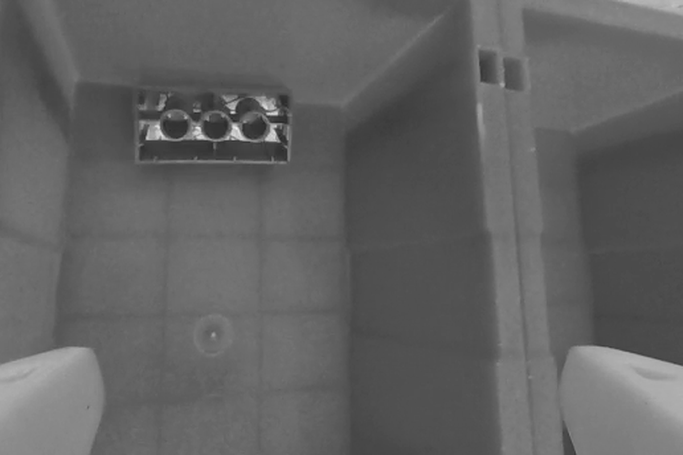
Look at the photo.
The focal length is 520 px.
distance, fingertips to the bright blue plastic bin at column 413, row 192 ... 11 centimetres.
